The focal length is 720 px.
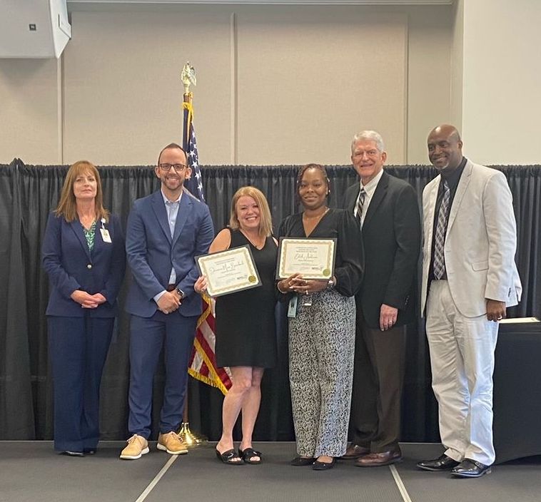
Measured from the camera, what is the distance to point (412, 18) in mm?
5500

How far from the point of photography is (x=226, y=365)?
3.87 meters

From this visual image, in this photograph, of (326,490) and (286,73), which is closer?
(326,490)

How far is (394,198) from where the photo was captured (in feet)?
12.8

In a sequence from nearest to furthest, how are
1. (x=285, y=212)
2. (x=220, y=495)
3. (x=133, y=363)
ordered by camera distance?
(x=220, y=495)
(x=133, y=363)
(x=285, y=212)

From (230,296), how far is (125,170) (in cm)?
151

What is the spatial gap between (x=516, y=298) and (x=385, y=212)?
2.65ft

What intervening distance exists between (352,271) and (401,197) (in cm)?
51

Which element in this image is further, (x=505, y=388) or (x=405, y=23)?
(x=405, y=23)

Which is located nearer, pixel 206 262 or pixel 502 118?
pixel 206 262

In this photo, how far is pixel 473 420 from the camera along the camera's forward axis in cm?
358

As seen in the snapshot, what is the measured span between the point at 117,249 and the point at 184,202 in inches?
19.2

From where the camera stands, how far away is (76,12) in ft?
17.9

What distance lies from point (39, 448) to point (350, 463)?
192 centimetres

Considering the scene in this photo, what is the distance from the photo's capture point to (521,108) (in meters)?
4.97

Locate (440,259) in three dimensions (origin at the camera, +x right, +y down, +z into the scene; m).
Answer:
(0.88, 0.05, 3.77)

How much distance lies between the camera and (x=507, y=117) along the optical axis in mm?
4965

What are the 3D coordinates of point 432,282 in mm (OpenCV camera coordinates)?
(861, 165, 3850)

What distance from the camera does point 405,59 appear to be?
5484 millimetres

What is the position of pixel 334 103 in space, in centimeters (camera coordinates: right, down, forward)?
(49, -113, 550)

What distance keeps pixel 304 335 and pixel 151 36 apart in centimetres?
289

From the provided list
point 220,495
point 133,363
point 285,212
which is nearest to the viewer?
point 220,495

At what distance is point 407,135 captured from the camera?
5.49 metres
